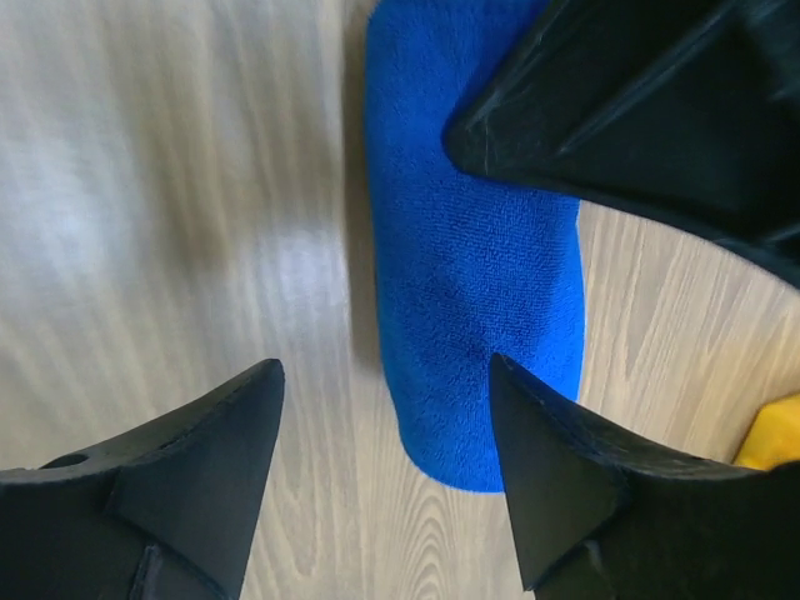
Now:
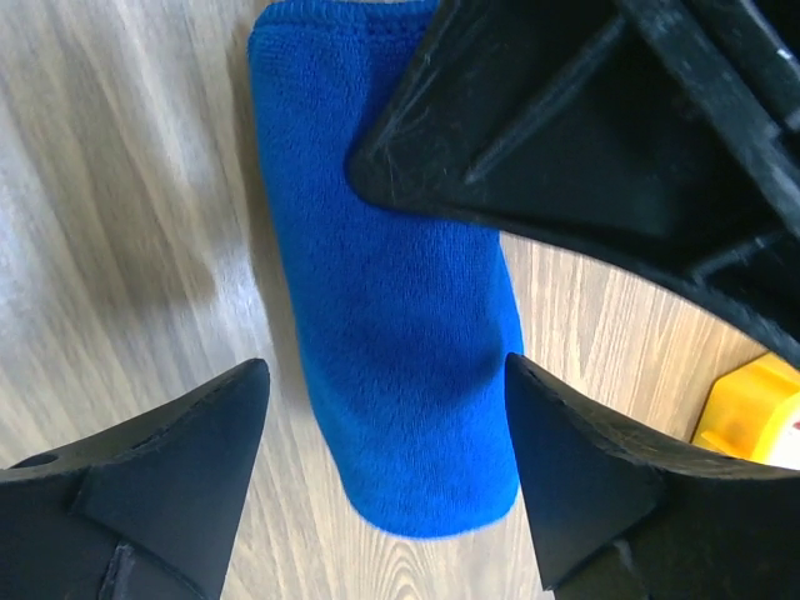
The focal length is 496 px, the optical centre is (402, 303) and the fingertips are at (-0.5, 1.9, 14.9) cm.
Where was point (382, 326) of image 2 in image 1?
[462, 283]
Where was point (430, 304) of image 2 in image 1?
[509, 267]
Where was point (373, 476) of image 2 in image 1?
[434, 426]
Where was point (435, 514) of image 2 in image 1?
[488, 468]
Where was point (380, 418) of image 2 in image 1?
[449, 370]
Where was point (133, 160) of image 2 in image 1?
[252, 114]
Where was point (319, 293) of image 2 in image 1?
[407, 249]
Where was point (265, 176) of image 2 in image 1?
[369, 140]
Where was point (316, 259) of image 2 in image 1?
[409, 217]
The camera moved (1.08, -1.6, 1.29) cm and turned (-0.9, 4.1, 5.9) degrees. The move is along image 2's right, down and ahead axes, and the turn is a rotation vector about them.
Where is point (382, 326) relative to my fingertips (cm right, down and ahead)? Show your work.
Same point in image 1: (462, 283)
Lens distortion: small
Without the rotation = (462, 283) rotated by (0.9, -4.1, -5.9) degrees = (424, 271)
Shift in y = 271 - 326 = -55 px
Pixels from centre = 271 - 303 = -32 px
Depth = (focal length * move down - pixels from centre * move ahead) / shift = (496 * (-1.6) - (-32) * 1.29) / (-55) = (-793.6 - (-41.28)) / (-55) = -752.32 / (-55) = 13.7 cm
Right of the camera = (x - centre x) * depth / focal length = (382 - 402) * 13.7 / 496 = -0.6 cm
Down from the camera = (y - centre y) * depth / focal length = (326 - 303) * 13.7 / 496 = 0.6 cm
Offset = (right, down, depth) - fingertips = (-0.6, 0.6, 13.7) - (-0.5, 1.9, 14.9) = (-0.1, -1.3, -1.2) cm
Between the fingers? maybe
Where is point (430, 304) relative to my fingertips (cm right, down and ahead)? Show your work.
Same point in image 1: (509, 267)
Lens distortion: small
Without the rotation = (509, 267) rotated by (0.9, -4.1, -5.9) degrees = (468, 251)
Shift in y = 251 - 304 = -53 px
Pixels from centre = 251 - 303 = -52 px
Depth = (focal length * move down - pixels from centre * move ahead) / shift = (496 * (-1.6) - (-52) * 1.29) / (-53) = (-793.6 - (-67.08)) / (-53) = -726.52 / (-53) = 13.7 cm
Right of the camera = (x - centre x) * depth / focal length = (430 - 402) * 13.7 / 496 = 0.8 cm
Down from the camera = (y - centre y) * depth / focal length = (304 - 303) * 13.7 / 496 = 0.0 cm
Offset = (right, down, depth) - fingertips = (0.8, 0.0, 13.7) - (-0.5, 1.9, 14.9) = (1.3, -1.9, -1.2) cm
Between the fingers? no
